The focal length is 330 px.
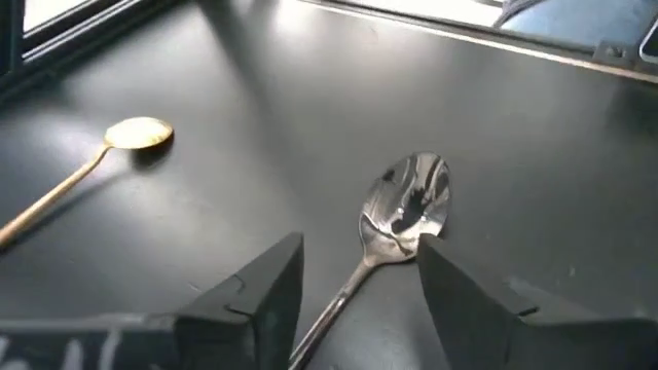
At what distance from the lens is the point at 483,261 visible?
143 millimetres

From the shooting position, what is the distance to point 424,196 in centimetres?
16.0

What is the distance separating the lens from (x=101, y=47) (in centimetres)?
30.5

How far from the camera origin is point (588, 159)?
0.546ft

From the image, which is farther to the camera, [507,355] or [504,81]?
[504,81]

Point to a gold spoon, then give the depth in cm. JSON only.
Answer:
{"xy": [135, 134], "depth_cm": 21.3}

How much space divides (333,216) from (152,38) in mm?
264

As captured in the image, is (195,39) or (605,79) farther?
(195,39)

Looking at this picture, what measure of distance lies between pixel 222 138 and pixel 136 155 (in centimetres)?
5.8

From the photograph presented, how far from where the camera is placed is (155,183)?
196 millimetres

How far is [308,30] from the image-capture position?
27.8 cm

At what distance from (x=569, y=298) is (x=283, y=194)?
13.5 cm

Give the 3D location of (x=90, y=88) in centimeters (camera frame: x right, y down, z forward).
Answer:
(-19.6, -8.1, 26.7)

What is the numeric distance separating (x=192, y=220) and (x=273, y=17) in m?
0.212

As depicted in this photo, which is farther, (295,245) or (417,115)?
(417,115)

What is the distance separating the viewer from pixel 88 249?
0.174 m

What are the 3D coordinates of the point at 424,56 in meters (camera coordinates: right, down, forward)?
(0.066, -0.095, 0.238)

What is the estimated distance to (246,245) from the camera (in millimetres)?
164
